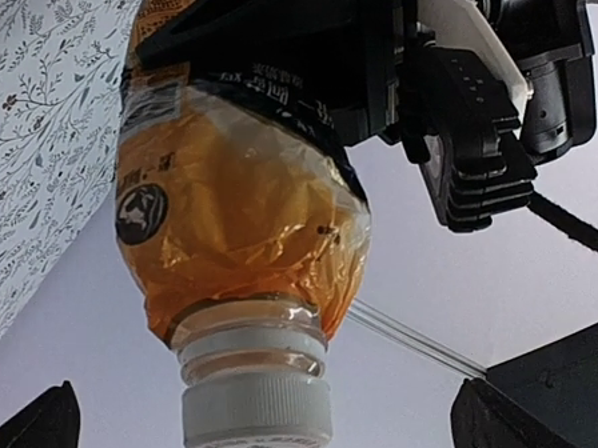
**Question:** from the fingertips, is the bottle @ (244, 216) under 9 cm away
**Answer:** Yes.

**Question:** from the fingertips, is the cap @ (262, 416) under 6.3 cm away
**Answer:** Yes.

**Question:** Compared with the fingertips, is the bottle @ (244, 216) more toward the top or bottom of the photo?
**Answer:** Top.

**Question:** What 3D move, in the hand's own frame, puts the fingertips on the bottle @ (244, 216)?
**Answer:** Left: 0.4 cm; up: 4.5 cm; forward: 1.3 cm.

